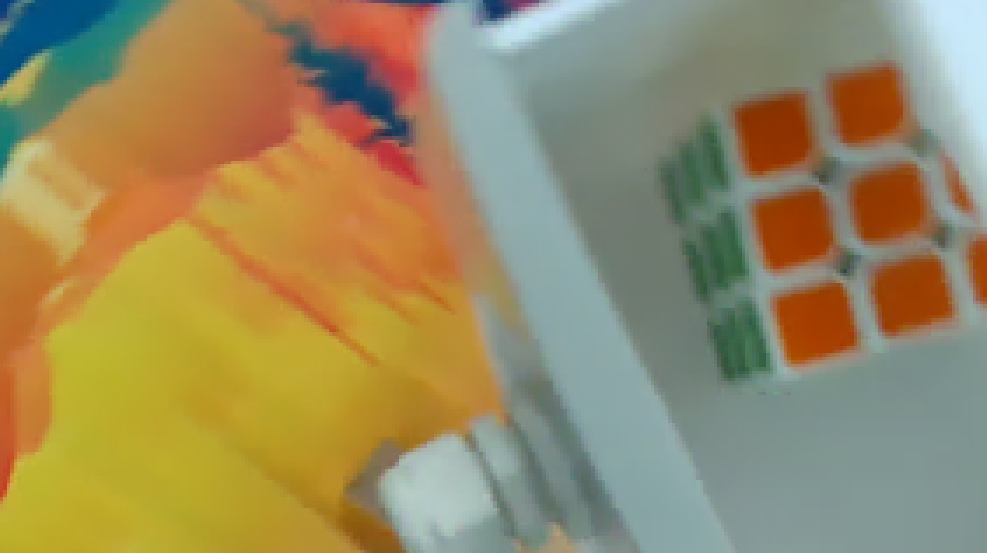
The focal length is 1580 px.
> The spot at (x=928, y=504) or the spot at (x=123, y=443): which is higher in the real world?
The spot at (x=928, y=504)
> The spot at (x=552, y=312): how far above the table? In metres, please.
Approximately 0.19 meters
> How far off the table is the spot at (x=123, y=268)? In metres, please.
Approximately 0.00 meters
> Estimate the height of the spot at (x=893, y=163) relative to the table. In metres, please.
Approximately 0.16 meters
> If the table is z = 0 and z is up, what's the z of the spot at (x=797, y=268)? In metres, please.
Approximately 0.16 meters
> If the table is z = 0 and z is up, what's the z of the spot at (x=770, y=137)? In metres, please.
Approximately 0.16 meters
